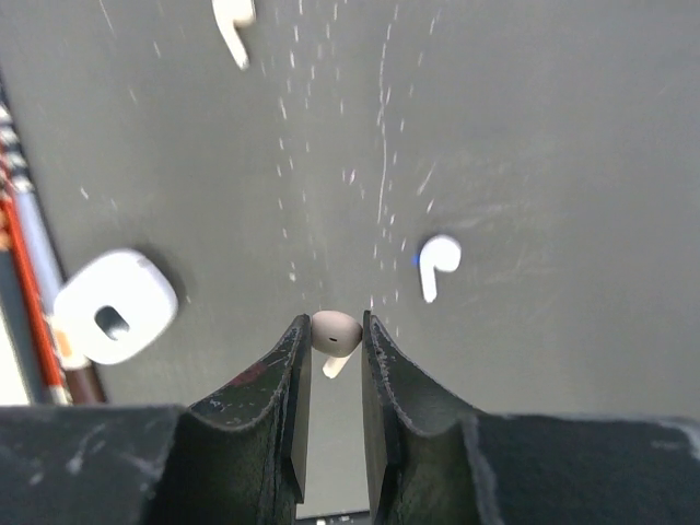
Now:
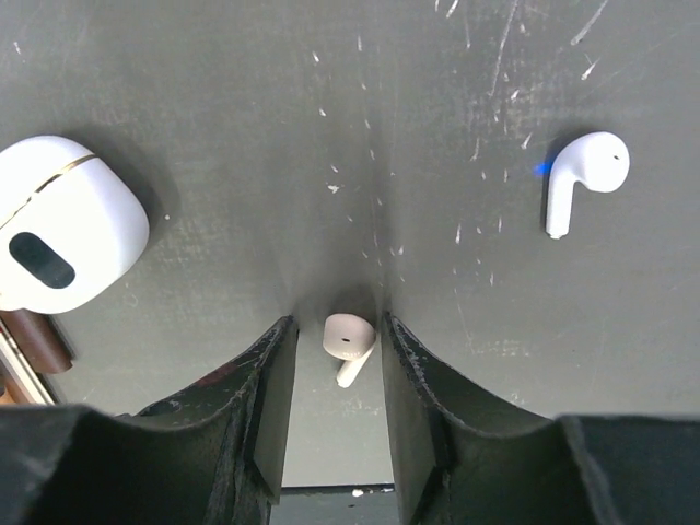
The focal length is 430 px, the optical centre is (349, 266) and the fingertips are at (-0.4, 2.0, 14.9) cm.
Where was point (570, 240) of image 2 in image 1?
[440, 303]
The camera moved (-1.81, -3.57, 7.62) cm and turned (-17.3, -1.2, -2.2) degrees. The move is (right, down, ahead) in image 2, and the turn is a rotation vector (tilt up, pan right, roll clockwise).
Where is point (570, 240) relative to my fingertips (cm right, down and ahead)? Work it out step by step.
Same point in image 1: (440, 303)
Lens distortion: small
Corrected for the turn = (440, 303) rotated by (17.3, 1.2, 2.2) degrees = (452, 175)
Disparity in x = 452 - 570 = -118 px
Pixels from centre = 452 - 349 = 103 px
Depth = (focal length × move right - pixels from centre × move ahead) / disparity = (430 × (-1.81) - 103 × 7.62) / (-118) = (-778.3 - 784.86) / (-118) = -1563.16 / (-118) = 13.2 cm
Right of the camera = (x - centre x) × depth / focal length = (570 - 349) × 13.2 / 430 = 6.8 cm
Down from the camera = (y - centre y) × depth / focal length = (240 - 266) × 13.2 / 430 = -0.8 cm
Offset = (right, down, depth) - fingertips = (6.8, -0.8, 13.2) - (-0.4, 2.0, 14.9) = (7.2, -2.8, -1.7) cm
Between the fingers? no
